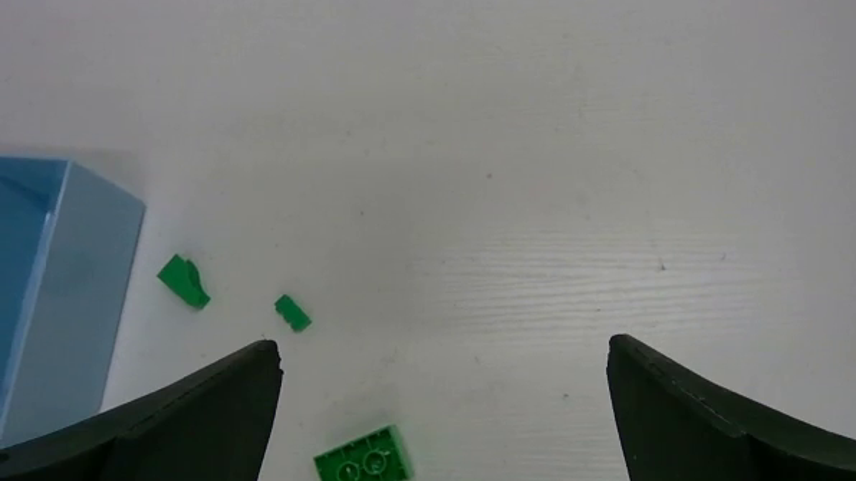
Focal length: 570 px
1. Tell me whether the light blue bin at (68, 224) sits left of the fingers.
Yes
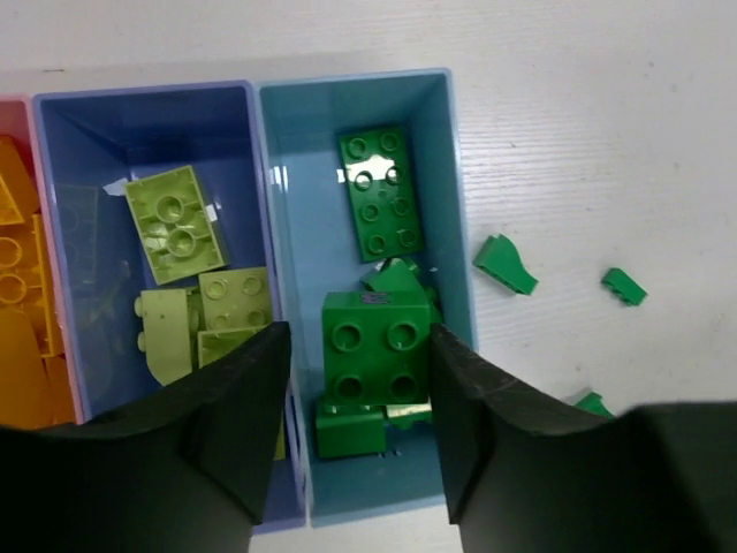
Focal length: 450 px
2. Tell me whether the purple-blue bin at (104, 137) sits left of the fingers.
Yes
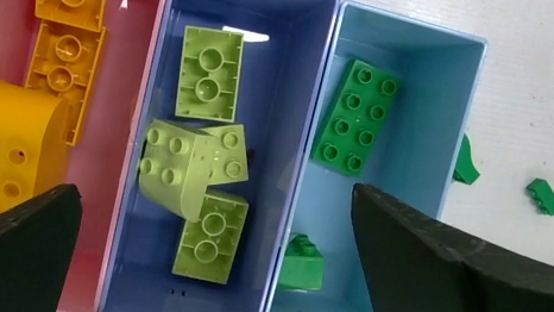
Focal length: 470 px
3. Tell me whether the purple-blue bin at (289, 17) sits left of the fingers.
No
